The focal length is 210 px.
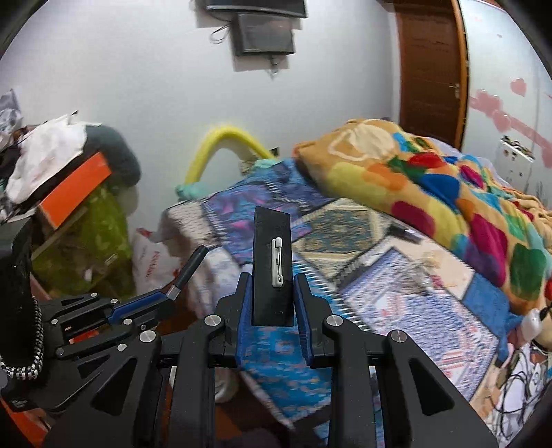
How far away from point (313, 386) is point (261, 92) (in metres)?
1.400

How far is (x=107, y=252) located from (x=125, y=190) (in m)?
0.476

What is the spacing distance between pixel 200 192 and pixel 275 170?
469 millimetres

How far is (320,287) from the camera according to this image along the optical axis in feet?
1.137

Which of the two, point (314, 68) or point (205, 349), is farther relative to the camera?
point (314, 68)

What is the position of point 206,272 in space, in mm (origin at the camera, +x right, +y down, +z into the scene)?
(-125, 86, 397)

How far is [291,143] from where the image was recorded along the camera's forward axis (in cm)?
147.4

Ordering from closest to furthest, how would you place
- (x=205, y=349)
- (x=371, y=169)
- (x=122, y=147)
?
1. (x=205, y=349)
2. (x=371, y=169)
3. (x=122, y=147)

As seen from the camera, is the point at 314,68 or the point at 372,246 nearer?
the point at 372,246

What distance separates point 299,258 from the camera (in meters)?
0.407

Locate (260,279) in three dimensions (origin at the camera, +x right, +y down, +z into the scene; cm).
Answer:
(-0.6, 2.9, 11.7)

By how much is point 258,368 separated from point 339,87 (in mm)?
1952

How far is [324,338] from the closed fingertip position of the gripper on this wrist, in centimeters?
6.0

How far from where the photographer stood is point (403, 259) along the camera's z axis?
1.173ft

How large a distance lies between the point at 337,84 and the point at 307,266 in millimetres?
1727

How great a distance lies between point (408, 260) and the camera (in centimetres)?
35.4

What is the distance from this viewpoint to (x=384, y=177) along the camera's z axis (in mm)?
514

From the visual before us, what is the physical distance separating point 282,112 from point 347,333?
4.850 ft

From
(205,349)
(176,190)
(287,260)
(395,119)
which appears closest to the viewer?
(205,349)

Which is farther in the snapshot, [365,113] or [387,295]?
[365,113]

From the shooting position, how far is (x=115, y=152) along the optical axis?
63.2 centimetres

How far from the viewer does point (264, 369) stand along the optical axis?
0.305m

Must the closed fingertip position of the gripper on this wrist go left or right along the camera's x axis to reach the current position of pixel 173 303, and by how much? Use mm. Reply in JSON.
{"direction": "left", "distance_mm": 84}

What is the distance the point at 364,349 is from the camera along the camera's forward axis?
0.061 meters

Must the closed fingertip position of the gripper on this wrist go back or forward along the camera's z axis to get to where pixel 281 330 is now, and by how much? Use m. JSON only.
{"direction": "forward", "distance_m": 0.187}

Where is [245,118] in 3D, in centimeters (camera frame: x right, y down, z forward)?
(-14.7, -67.0, 116.1)

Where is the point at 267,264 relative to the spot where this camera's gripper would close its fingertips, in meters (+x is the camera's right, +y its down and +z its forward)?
(-0.002, -0.016, -0.007)
